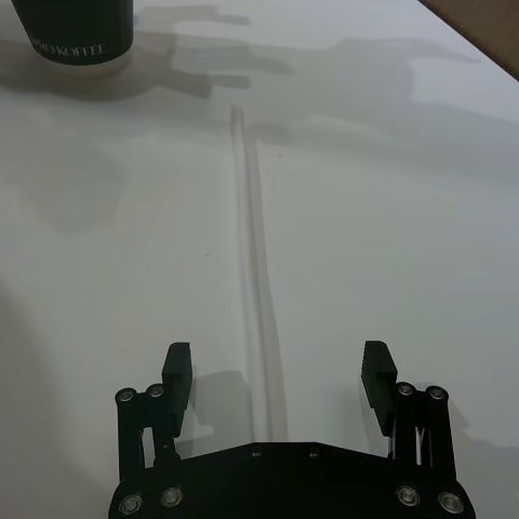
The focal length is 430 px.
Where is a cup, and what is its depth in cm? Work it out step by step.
Position in the image: (83, 37)
Edges: (28, 37), (132, 37)
Apparent span = 132 - 28 = 104 px
Real span ~ 6.4 cm
Depth = focal length * real span / apparent span = 430 * 6.4 / 104 = 26.5 cm
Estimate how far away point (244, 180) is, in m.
0.251
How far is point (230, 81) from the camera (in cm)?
30.2
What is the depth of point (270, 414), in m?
0.177
